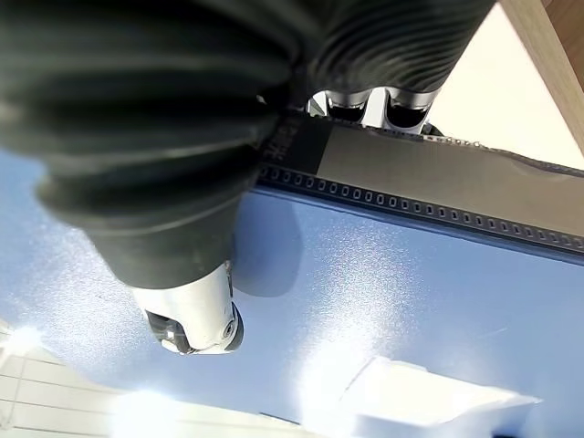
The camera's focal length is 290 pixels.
The point at (355, 336) lies at roughly 0.15 meters from the camera.
When the point at (269, 206) and the point at (458, 369) are compared by distance to the camera, the closer is the point at (269, 206).
The point at (535, 338) appears at a camera distance of 0.13 meters.
Relative to the camera, the point at (165, 216) sits at a depth of 0.07 meters.
Taking depth into account, the point at (155, 272) and the point at (165, 216) are 0.02 meters apart.
From the lens, the point at (252, 60) is about 0.06 meters away.
The depth at the point at (155, 272) is 0.08 meters.
